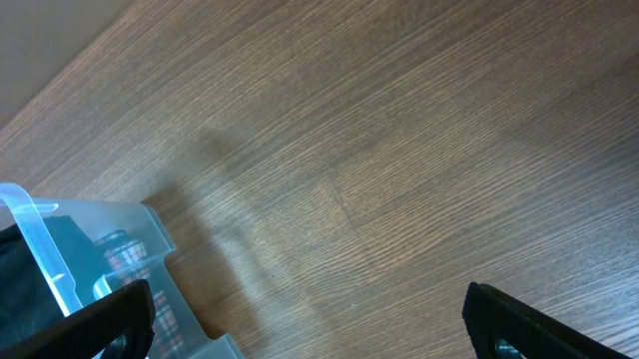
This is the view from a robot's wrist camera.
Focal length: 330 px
Prompt: Which is the closer of the two, the surface at (108, 91) or the surface at (415, 332)?
Response: the surface at (415, 332)

Prompt: Compute the depth of the surface at (324, 150) in camera coordinates. Roughly is fine.
Response: 30 centimeters

Prompt: Say which is more distant from the camera: the surface at (246, 136) or the surface at (569, 167).
Response: the surface at (246, 136)

